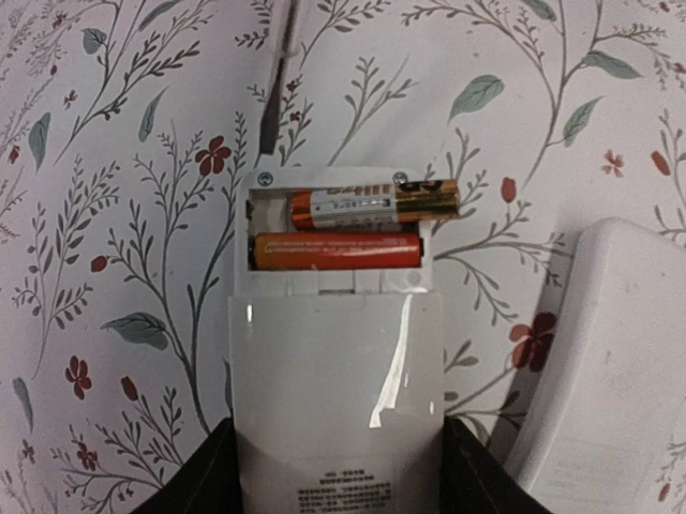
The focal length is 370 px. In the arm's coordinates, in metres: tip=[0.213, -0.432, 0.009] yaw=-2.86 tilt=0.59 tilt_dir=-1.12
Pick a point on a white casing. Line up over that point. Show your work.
White casing: at (337, 350)
Spot straight below the gripper: (341, 436)
Error right in the image ≈ 0.001 m
Error up in the image ≈ 0.027 m
Image right, in the arm's axes = (cos(yaw), sin(yaw)) = (cos(-2.86), sin(-2.86)) = (-0.961, -0.278)
Image up, in the arm's axes = (-sin(yaw), cos(yaw)) = (0.278, -0.961)
Move = error right × image right + error up × image up = 0.001 × (-0.961, -0.278) + 0.027 × (0.278, -0.961) = (0.007, -0.026) m
New position = tip + move = (0.213, -0.432) + (0.007, -0.026) = (0.220, -0.458) m
Length of the move = √(0.007² + (-0.026)²) = 0.027 m
Lined up to begin with (within 0.02 m)? 0.027 ≥ 0.02, so no
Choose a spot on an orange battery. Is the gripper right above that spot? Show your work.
Orange battery: at (284, 251)
Spot straight below the gripper: (341, 436)
Error right in the image ≈ -0.012 m
Error up in the image ≈ 0.051 m
Image right, in the arm's axes = (cos(yaw), sin(yaw)) = (cos(-2.86), sin(-2.86)) = (-0.961, -0.278)
Image up, in the arm's axes = (-sin(yaw), cos(yaw)) = (0.278, -0.961)
Move = error right × image right + error up × image up = -0.012 × (-0.961, -0.278) + 0.051 × (0.278, -0.961) = (0.026, -0.046) m
New position = tip + move = (0.213, -0.432) + (0.026, -0.046) = (0.239, -0.478) m
Length of the move = √(0.026² + (-0.046)²) = 0.053 m
Lined up (within 0.02 m)? 0.053 ≥ 0.02, so no
